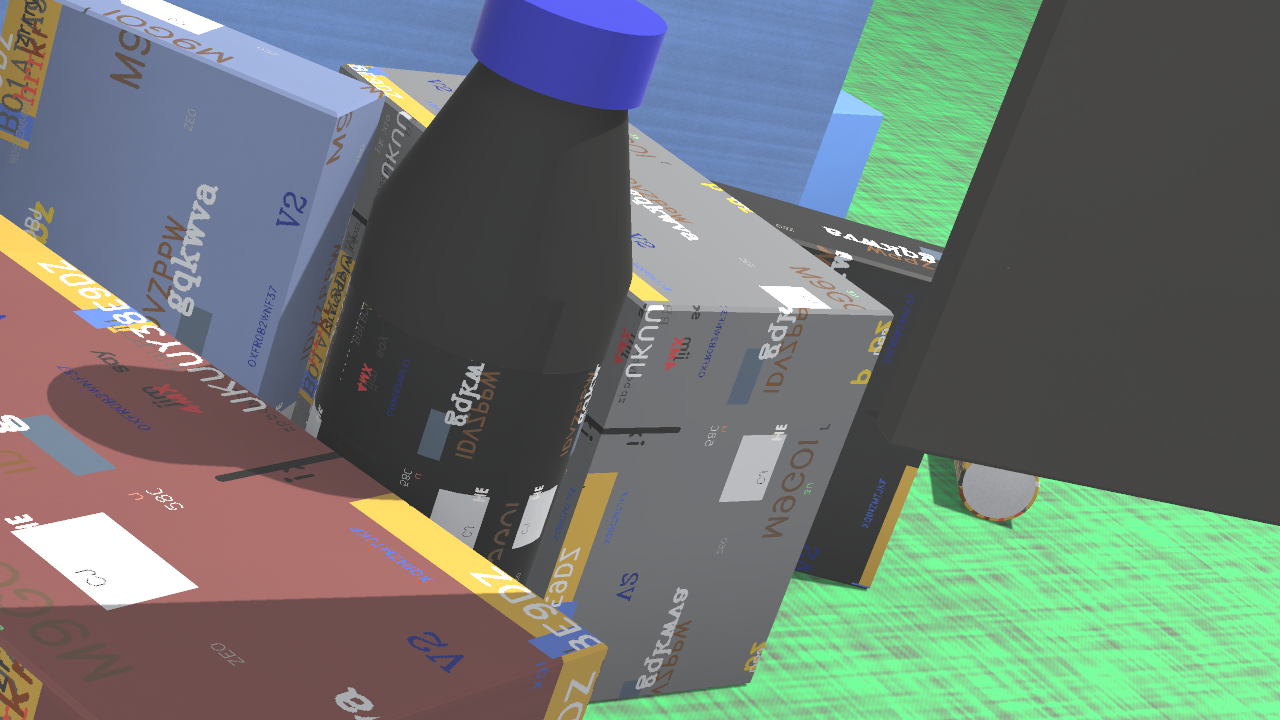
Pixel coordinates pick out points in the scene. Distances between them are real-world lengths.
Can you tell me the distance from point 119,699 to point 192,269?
0.588ft

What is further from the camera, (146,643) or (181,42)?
(181,42)

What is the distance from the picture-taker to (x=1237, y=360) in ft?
1.33

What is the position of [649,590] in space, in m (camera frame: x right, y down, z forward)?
(0.002, 0.045, 0.468)

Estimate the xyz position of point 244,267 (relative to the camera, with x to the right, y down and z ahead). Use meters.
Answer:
(-0.079, -0.019, 0.479)

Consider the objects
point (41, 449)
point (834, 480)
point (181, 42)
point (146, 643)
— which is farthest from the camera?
point (834, 480)

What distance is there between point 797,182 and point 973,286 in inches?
11.22

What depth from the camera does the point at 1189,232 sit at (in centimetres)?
39.2

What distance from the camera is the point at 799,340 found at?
458mm

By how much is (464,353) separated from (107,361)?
0.06 meters

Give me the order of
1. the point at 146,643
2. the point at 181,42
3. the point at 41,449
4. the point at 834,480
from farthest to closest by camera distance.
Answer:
the point at 834,480 → the point at 181,42 → the point at 41,449 → the point at 146,643

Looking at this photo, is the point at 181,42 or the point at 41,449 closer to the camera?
the point at 41,449

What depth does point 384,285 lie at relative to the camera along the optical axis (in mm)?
395

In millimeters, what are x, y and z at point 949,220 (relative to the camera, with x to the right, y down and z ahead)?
(113, -51, 874)

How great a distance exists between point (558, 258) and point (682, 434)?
0.07 metres

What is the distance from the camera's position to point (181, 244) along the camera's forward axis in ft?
1.58

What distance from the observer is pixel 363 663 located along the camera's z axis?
344 mm

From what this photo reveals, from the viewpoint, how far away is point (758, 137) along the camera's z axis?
655mm

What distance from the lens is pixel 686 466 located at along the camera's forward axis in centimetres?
45.7

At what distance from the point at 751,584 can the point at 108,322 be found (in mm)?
143

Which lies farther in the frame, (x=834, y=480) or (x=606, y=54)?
(x=834, y=480)

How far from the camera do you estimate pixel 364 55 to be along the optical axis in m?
0.58

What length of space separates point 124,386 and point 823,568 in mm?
210
